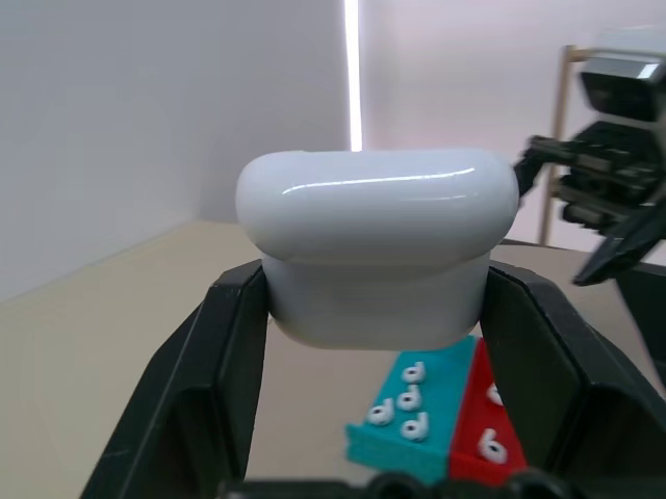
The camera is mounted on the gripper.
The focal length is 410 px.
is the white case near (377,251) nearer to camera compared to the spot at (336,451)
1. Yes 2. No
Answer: 1
